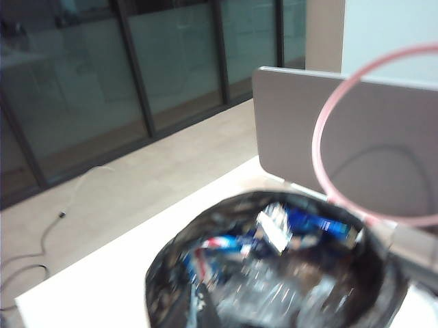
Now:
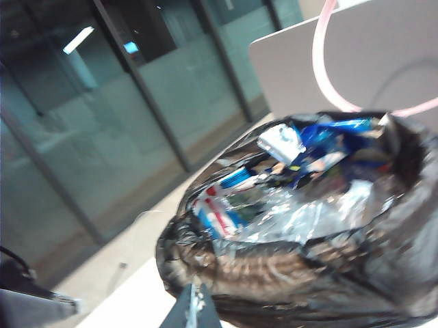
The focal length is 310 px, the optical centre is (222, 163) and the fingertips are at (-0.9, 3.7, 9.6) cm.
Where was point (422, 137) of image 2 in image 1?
[384, 263]
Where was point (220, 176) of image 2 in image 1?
[212, 231]
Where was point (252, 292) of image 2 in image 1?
out of view
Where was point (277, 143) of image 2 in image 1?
[273, 229]
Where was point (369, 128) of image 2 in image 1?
[346, 236]
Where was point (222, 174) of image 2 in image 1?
[214, 229]
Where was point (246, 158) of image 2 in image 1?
[238, 218]
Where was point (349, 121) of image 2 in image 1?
[332, 222]
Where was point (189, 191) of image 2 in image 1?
[184, 239]
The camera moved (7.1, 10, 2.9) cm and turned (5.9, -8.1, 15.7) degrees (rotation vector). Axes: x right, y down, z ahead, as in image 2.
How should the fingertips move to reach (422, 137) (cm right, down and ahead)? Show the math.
In image 1: (384, 263)
Lens distortion: small
With the camera's turn undone = (384, 263) rotated by (-5.9, 8.1, -15.7) degrees = (481, 250)
Shift in y = 250 - 137 = 113 px
Pixels from centre = 250 - 163 = 87 px
Depth = (focal length * move down - pixels from centre * move ahead) / shift = (310 * 10 - 87 * 2.9) / 113 = (3100 - 252.3) / 113 = 2847.7 / 113 = 25.2 cm
Right of the camera ~ 16.1 cm
Down from the camera ~ -2.0 cm
From the fingertips = (right, down, depth) - fingertips = (16.1, -2.0, 25.2) - (-0.9, 3.7, 9.6) = (17.0, -5.7, 15.6) cm
Would closing now pinch that exact spot? no
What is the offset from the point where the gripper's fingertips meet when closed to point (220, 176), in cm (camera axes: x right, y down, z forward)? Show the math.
In image 1: (212, 231)
Lens distortion: small
With the camera's turn undone = (212, 231) rotated by (-5.9, 8.1, -15.7) degrees = (280, 260)
Shift in y = 260 - 176 = 84 px
Pixels from centre = 260 - 163 = 97 px
Depth = (focal length * move down - pixels from centre * move ahead) / shift = (310 * 10 - 97 * 2.9) / 84 = (3100 - 281.3) / 84 = 2818.7 / 84 = 33.6 cm
Right of the camera = (x - centre x) * depth / focal length = (220 - 222) * 33.6 / 310 = -0.2 cm
Down from the camera = (y - centre y) * depth / focal length = (176 - 163) * 33.6 / 310 = 1.4 cm
From the fingertips = (right, down, depth) - fingertips = (-0.2, 1.4, 33.6) - (-0.9, 3.7, 9.6) = (0.7, -2.3, 24.0) cm
Would closing now pinch that exact spot? no
